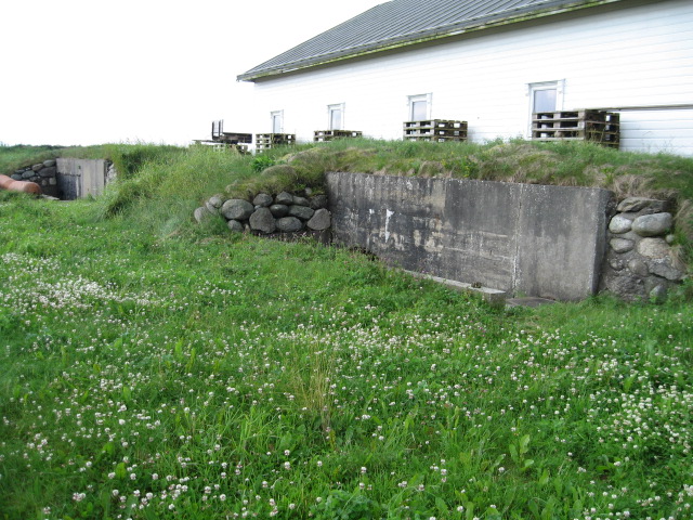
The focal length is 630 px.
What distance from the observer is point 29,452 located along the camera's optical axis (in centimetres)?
390

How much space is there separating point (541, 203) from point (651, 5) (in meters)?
5.77

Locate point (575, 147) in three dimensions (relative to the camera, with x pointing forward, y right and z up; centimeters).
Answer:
(1012, 369, 180)

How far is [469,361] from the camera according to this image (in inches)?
226

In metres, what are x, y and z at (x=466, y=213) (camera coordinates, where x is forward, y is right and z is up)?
(10.05, 1.91, 0.74)

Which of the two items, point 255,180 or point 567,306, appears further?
point 255,180

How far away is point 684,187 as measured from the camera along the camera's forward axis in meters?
8.20

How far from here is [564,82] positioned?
13.6m

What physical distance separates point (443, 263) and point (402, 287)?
2.12 meters

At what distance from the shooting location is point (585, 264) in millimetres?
8391

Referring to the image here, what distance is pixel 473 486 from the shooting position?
379cm

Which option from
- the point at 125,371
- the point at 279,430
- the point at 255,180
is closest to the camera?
the point at 279,430

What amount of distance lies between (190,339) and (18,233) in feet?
25.1

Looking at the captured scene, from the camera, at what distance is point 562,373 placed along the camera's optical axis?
5.39 m

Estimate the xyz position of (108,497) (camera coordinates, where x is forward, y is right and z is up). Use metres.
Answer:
(3.52, -1.33, -1.33)

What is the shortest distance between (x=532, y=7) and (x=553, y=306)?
8263 mm

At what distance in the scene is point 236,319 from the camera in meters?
6.91

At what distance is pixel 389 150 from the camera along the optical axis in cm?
1320

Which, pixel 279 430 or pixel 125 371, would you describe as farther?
pixel 125 371

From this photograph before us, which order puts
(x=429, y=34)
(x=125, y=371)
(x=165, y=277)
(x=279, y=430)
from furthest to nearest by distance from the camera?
(x=429, y=34) > (x=165, y=277) > (x=125, y=371) > (x=279, y=430)

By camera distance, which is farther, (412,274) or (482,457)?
(412,274)

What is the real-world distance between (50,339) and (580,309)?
600 cm

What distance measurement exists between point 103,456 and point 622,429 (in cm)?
351
